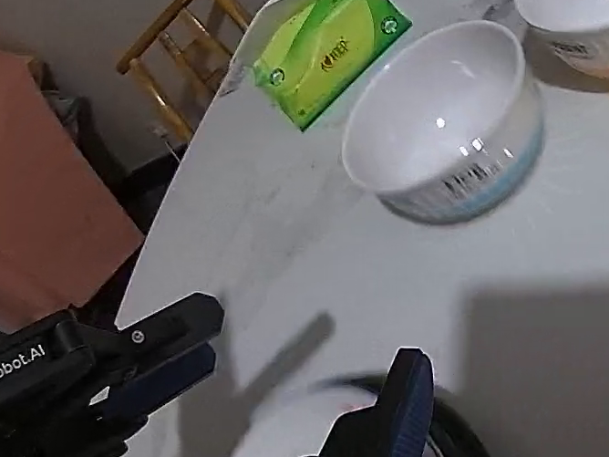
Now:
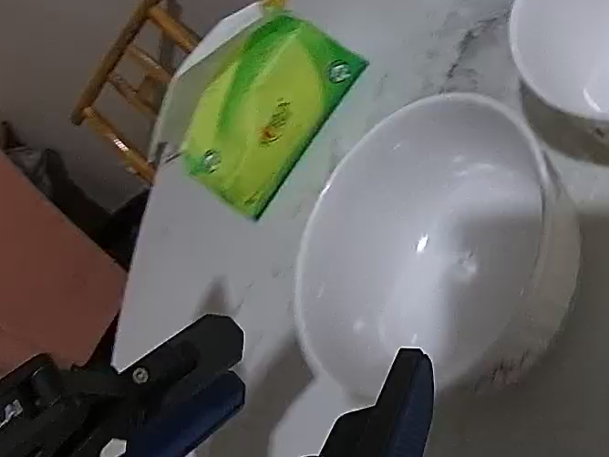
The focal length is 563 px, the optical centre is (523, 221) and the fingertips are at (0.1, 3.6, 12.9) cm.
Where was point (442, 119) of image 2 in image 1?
[463, 37]
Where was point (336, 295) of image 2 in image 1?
[370, 146]
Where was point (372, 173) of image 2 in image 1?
[409, 72]
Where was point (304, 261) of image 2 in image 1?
[351, 121]
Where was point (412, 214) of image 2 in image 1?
[431, 102]
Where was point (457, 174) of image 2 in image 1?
[466, 76]
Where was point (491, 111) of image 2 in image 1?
[497, 30]
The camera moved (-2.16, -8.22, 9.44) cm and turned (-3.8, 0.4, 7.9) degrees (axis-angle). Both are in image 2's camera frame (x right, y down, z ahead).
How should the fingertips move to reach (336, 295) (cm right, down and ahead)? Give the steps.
Same point in image 1: (370, 146)
Lens distortion: small
With the camera's turn undone = (370, 146) rotated by (3.8, -0.4, -7.9) degrees = (353, 130)
Disparity in y = 130 - 295 = -165 px
Pixels from centre = 130 - 221 = -91 px
Depth = (focal length * move down - pixels from centre * move ahead) / disparity = (563 * (-8.22) - (-91) * 9.44) / (-165) = (-4627.86 - (-859.04)) / (-165) = -3768.82 / (-165) = 22.8 cm
Right of the camera: about -7.9 cm
Down from the camera: about 3.1 cm
From the fingertips = (right, down, depth) - fingertips = (-7.9, 3.1, 22.8) - (0.1, 3.6, 12.9) = (-8.0, -0.5, 9.9) cm
Between the fingers? no
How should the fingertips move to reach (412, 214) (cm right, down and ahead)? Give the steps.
Same point in image 1: (431, 102)
Lens distortion: small
With the camera's turn undone = (431, 102) rotated by (3.8, -0.4, -7.9) degrees = (407, 77)
Disparity in y = 77 - 214 = -137 px
Pixels from centre = 77 - 221 = -144 px
Depth = (focal length * move down - pixels from centre * move ahead) / disparity = (563 * (-8.22) - (-144) * 9.44) / (-137) = (-4627.86 - (-1359.36)) / (-137) = -3268.5 / (-137) = 23.9 cm
Right of the camera = (x - centre x) * depth / focal length = (412 - 523) * 23.9 / 563 = -4.7 cm
Down from the camera = (y - centre y) * depth / focal length = (214 - 221) * 23.9 / 563 = -0.3 cm
From the fingertips = (right, down, depth) - fingertips = (-4.7, -0.3, 23.9) - (0.1, 3.6, 12.9) = (-4.8, -3.9, 11.0) cm
Between the fingers? no
